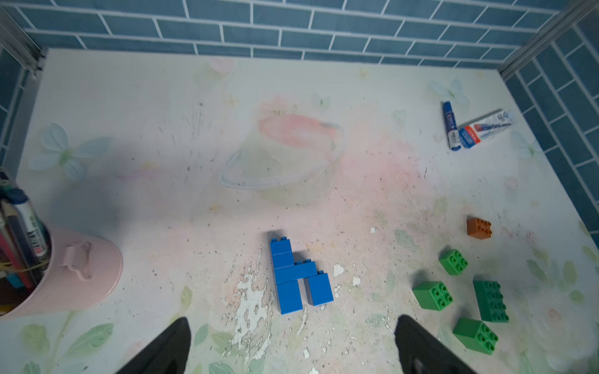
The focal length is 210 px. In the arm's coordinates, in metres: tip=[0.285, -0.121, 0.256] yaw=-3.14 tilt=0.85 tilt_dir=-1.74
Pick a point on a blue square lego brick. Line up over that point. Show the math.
Blue square lego brick: at (288, 290)
Going straight down, the gripper lands at: (262, 295)
Error right in the picture ≈ 0.035 m
Error up in the picture ≈ 0.007 m
Picture right, in the arm's axes = (cos(yaw), sin(yaw)) = (cos(-3.14), sin(-3.14)) = (-1.000, -0.002)
Picture up, in the arm's axes = (-sin(yaw), cos(yaw)) = (0.002, -1.000)
Move = error right * picture right + error up * picture up = 0.035 * (-1.000, -0.002) + 0.007 * (0.002, -1.000) = (-0.035, -0.007) m
Target = tip + move = (0.285, -0.121) + (-0.035, -0.007) = (0.250, -0.128) m
Distance to move = sqrt((-0.035)^2 + (-0.007)^2) = 0.036 m
Lined up before moving (within 0.02 m)? 0.036 >= 0.02, so no
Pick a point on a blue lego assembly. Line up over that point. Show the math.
Blue lego assembly: at (290, 271)
Going straight down, the gripper lands at: (262, 295)
Error right in the picture ≈ 0.038 m
Error up in the picture ≈ 0.030 m
Picture right, in the arm's axes = (cos(yaw), sin(yaw)) = (cos(-3.14), sin(-3.14)) = (-1.000, -0.002)
Picture up, in the arm's axes = (-sin(yaw), cos(yaw)) = (0.002, -1.000)
Move = error right * picture right + error up * picture up = 0.038 * (-1.000, -0.002) + 0.030 * (0.002, -1.000) = (-0.038, -0.030) m
Target = tip + move = (0.285, -0.121) + (-0.038, -0.030) = (0.247, -0.151) m
Distance to move = sqrt((-0.038)^2 + (-0.030)^2) = 0.048 m
Lined up before moving (within 0.02 m)? 0.048 >= 0.02, so no
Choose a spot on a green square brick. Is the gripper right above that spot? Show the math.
Green square brick: at (431, 292)
Going straight down, the gripper lands at: (262, 295)
Error right in the picture ≈ 0.263 m
Error up in the picture ≈ 0.002 m
Picture right, in the arm's axes = (cos(yaw), sin(yaw)) = (cos(-3.14), sin(-3.14)) = (-1.000, -0.002)
Picture up, in the arm's axes = (-sin(yaw), cos(yaw)) = (0.002, -1.000)
Move = error right * picture right + error up * picture up = 0.263 * (-1.000, -0.002) + 0.002 * (0.002, -1.000) = (-0.263, -0.003) m
Target = tip + move = (0.285, -0.121) + (-0.263, -0.003) = (0.022, -0.124) m
Distance to move = sqrt((-0.263)^2 + (-0.003)^2) = 0.263 m
Lined up (within 0.02 m)? 0.263 >= 0.02, so no
